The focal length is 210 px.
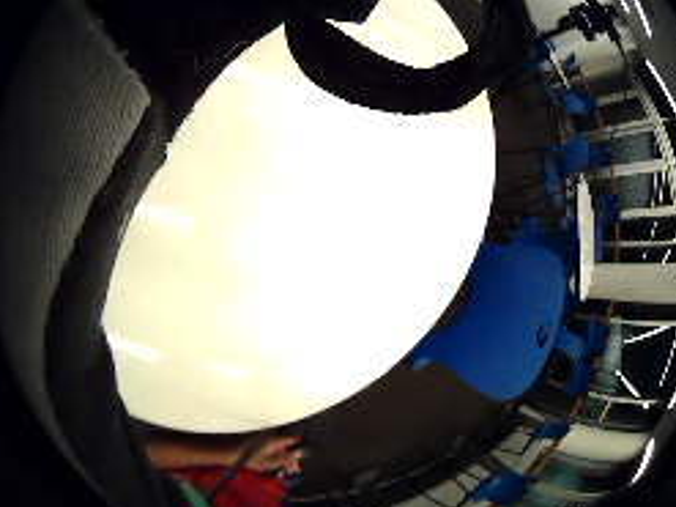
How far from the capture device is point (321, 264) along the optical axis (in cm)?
22.9

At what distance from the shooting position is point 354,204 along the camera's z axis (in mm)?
235

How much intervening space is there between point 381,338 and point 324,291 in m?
0.105

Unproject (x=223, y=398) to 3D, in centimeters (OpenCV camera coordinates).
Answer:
(-13.9, 17.2, 19.5)

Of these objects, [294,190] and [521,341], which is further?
[521,341]

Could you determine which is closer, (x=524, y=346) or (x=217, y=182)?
(x=217, y=182)

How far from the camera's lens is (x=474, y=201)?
30.5 cm

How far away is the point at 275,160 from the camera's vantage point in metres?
0.203

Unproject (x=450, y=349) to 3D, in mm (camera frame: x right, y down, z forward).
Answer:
(322, 284, 517)

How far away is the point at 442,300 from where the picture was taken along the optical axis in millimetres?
295

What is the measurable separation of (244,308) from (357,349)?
0.144 metres

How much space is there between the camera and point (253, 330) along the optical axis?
0.682 ft

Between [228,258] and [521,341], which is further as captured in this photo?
[521,341]

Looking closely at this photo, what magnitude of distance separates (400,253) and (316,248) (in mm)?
111

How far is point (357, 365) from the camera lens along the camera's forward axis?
0.820ft

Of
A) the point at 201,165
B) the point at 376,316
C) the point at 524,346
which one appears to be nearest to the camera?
the point at 201,165

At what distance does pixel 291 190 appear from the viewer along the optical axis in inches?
8.33

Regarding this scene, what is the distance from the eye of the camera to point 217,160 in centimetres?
18.4

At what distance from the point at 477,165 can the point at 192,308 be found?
1.536ft

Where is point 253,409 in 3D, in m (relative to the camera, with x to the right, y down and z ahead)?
(-0.108, 0.193, 0.207)

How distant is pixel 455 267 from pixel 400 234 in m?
0.124

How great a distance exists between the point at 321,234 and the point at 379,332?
0.484 ft

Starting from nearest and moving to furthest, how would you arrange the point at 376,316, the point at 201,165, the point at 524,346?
the point at 201,165 < the point at 376,316 < the point at 524,346
